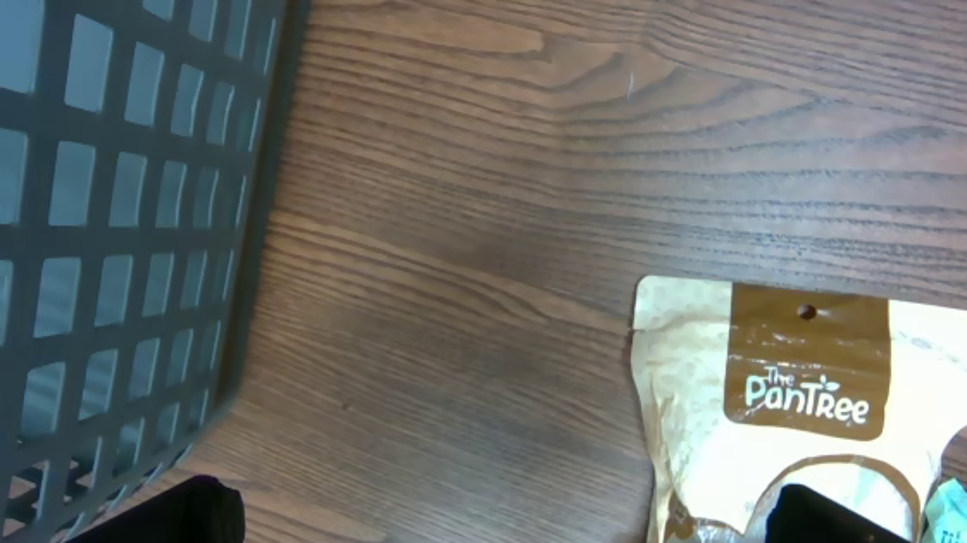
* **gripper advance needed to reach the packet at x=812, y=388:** 136mm
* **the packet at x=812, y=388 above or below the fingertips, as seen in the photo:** above
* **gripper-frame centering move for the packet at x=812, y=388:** 139mm to the right, 67mm down
